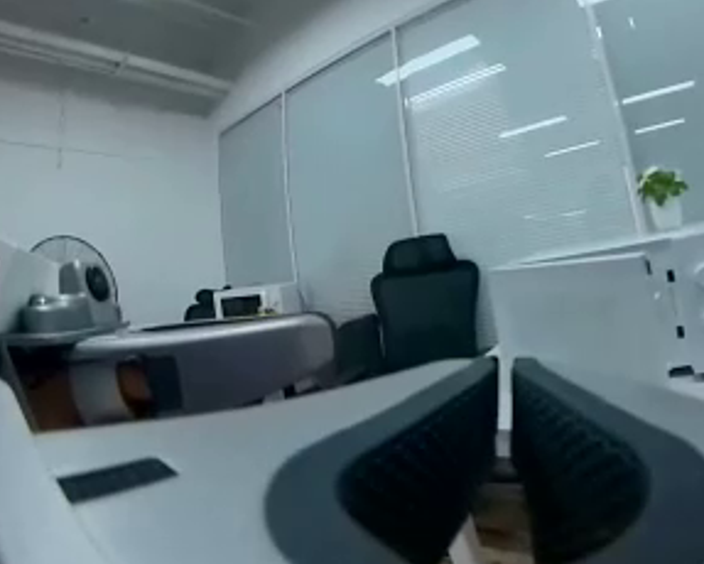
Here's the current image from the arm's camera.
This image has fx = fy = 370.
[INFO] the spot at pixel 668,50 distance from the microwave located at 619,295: 1.3 m
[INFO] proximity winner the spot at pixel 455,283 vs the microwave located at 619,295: the microwave located at 619,295
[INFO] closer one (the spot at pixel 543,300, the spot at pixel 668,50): the spot at pixel 543,300
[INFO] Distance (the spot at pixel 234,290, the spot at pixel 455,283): 1.4 m
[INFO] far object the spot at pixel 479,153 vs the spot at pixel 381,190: the spot at pixel 381,190
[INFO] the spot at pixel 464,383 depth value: 0.1 m
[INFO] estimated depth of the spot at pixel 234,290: 2.4 m
